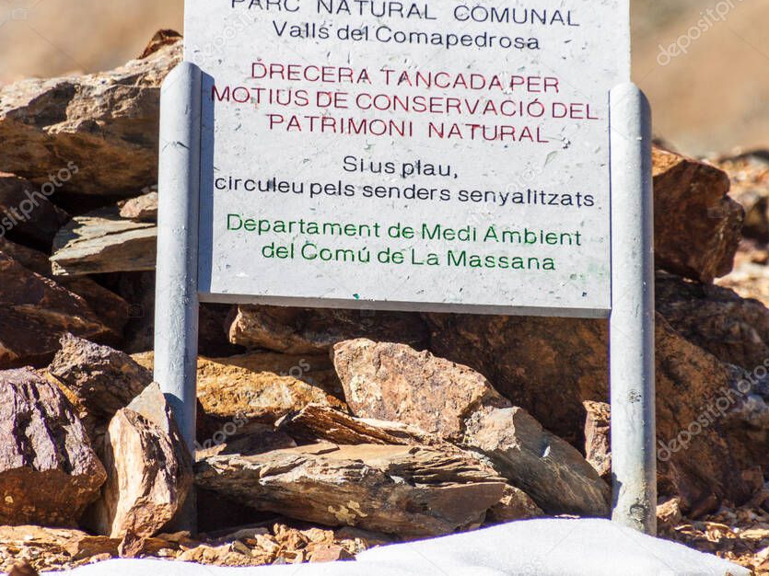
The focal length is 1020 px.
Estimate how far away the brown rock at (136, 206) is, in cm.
566.4
